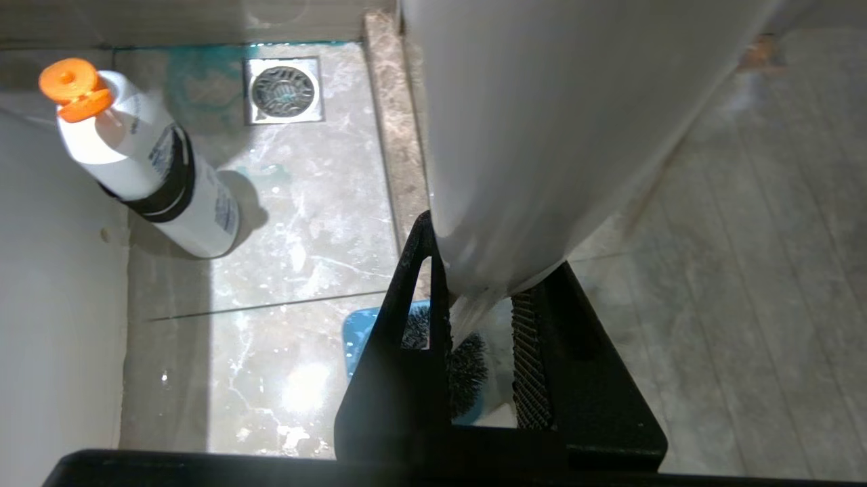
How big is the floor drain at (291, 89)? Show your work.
Actual size ≈ 9.3 cm
Endpoints: (247, 92), (319, 88)
Apparent size = √((319 - 247)² + (92 - 88)²) = 72 px
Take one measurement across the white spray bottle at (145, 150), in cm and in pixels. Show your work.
Actual size ≈ 7.2 cm
Endpoints: (106, 190), (174, 121)
Apparent size = √((174 - 106)² + (190 - 121)²) = 97 px
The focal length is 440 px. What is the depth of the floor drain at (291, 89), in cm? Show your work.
Depth = focal length · actual size / apparent size = 440 · 9.3 / 72 = 56.8 cm
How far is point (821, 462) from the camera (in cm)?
52.3
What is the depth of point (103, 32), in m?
0.53
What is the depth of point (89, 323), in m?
0.41
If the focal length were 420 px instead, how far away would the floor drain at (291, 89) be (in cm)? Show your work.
Depth = focal length · actual size / apparent size = 420 · 9.3 / 72 = 54.3 cm
